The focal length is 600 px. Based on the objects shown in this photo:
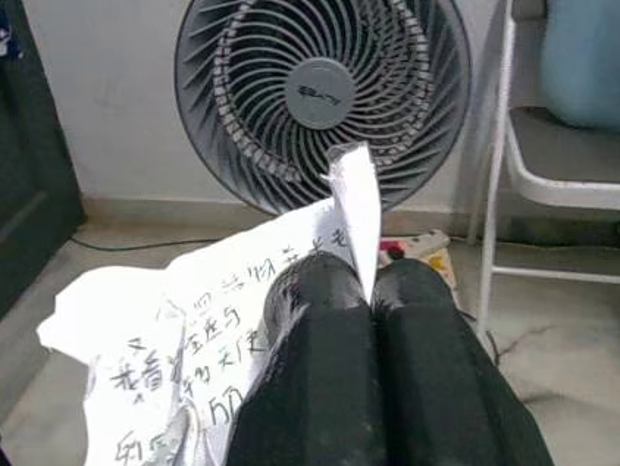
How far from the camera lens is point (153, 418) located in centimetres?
10.8

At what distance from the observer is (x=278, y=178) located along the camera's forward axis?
22.64 inches

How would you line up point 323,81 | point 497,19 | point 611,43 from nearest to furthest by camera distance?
point 323,81 → point 611,43 → point 497,19

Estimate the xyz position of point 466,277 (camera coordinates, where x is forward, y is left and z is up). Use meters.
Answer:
(1.302, -0.340, -0.097)

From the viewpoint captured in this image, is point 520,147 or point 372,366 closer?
point 372,366

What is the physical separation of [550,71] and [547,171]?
0.237 metres

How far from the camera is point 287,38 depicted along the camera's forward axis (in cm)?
52.2

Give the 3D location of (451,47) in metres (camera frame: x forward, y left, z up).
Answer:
(0.519, -0.121, 0.158)

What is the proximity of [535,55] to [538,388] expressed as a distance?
2.021 ft

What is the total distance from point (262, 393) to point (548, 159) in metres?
0.999

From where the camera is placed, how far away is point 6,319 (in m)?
1.253

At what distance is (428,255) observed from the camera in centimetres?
136.7

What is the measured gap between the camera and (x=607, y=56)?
1019 millimetres

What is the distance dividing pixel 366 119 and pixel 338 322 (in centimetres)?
48.7

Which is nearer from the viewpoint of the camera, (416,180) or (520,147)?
(416,180)

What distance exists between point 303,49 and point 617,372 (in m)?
0.890

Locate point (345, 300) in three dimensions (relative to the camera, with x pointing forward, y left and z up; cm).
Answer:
(7.9, -0.5, -0.9)

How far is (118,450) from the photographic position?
0.341ft

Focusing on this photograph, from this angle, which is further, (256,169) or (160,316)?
(256,169)

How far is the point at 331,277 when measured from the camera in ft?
0.286

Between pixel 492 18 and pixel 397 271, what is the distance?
123.1cm

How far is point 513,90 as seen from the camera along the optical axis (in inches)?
46.38

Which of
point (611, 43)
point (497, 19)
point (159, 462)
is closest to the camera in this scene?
point (159, 462)
